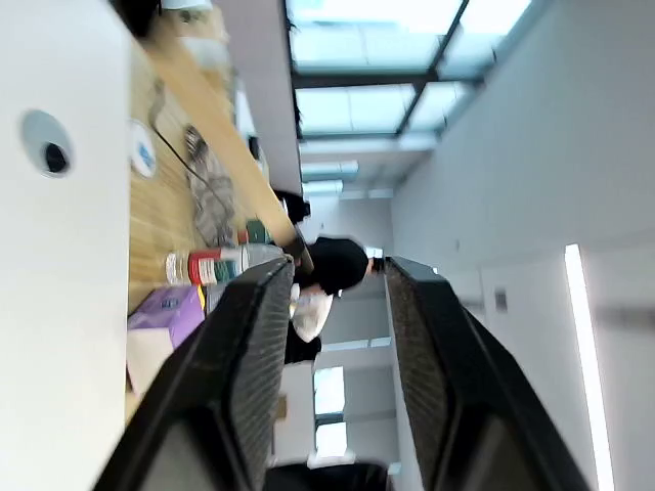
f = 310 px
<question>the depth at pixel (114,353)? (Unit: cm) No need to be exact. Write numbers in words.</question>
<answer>Thirty-five centimetres.</answer>
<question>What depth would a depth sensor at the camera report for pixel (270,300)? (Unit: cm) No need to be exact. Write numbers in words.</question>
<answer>Seven centimetres.</answer>
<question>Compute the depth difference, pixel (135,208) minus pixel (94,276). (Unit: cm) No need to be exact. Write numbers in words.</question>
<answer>Twelve centimetres.</answer>
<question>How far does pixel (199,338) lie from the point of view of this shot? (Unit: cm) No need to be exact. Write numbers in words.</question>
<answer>Six centimetres.</answer>
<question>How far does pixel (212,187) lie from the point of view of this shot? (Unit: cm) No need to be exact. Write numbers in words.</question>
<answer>Seventy-two centimetres.</answer>
